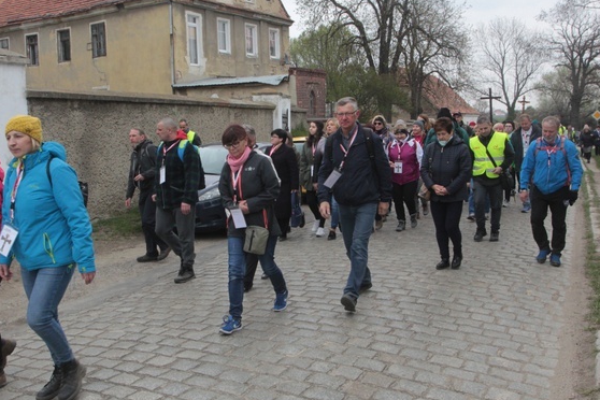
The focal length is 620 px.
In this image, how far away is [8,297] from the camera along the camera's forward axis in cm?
705

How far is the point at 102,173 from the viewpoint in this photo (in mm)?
11398

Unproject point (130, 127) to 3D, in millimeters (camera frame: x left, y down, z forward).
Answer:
(3300, -1415, 11952)

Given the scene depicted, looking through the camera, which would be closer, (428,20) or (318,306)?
(318,306)

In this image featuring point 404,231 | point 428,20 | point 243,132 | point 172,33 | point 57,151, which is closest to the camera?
point 57,151

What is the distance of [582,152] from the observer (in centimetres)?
3332

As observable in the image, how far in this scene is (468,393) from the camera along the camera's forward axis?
4.16 meters

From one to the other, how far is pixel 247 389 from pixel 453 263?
4.27 meters

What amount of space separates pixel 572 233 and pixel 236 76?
23.6 meters

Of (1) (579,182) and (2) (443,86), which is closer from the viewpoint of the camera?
(1) (579,182)

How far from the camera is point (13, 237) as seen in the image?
3777mm

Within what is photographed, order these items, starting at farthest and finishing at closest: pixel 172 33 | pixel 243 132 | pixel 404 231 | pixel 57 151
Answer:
pixel 172 33 > pixel 404 231 > pixel 243 132 > pixel 57 151

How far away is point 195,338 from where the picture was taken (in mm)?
5236

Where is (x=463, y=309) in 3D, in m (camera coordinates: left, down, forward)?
(-1.56, 1.04, 6.05)

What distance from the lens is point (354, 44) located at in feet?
136

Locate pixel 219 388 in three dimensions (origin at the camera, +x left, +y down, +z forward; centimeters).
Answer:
(54, 127, 418)

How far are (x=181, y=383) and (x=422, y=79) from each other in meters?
40.3

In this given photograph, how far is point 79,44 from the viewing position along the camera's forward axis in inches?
1199

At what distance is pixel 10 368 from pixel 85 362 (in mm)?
566

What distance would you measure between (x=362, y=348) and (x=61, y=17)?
30449mm

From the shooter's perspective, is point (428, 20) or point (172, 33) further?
point (428, 20)

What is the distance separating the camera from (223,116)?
15.8m

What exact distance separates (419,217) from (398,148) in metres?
2.12
